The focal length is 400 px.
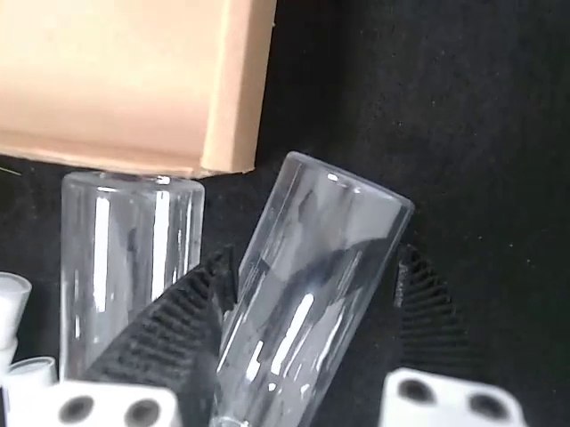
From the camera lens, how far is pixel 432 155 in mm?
147

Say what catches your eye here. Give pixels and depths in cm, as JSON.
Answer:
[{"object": "cardboard box", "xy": [236, 89], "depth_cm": 9.3}, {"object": "uncapped bottle", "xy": [312, 285], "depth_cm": 14.7}]

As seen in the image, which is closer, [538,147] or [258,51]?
[258,51]

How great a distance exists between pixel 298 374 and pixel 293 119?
0.096 metres

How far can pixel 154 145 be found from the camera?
0.511ft

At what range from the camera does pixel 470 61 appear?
14.4 centimetres

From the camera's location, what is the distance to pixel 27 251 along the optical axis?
165mm

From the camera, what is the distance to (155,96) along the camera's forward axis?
0.155m

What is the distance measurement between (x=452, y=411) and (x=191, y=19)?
150 millimetres

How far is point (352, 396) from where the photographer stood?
0.513ft

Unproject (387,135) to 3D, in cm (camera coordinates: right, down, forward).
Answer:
(4.0, -2.7, 14.8)

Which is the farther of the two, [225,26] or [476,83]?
[476,83]

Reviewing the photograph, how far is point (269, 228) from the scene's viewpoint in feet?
0.495

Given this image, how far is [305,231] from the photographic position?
0.146m

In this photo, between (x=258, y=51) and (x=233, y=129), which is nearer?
(x=233, y=129)

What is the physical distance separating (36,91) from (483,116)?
0.558 feet

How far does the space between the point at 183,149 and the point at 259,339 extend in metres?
0.078

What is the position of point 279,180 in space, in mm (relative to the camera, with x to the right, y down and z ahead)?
(0, -11, 152)
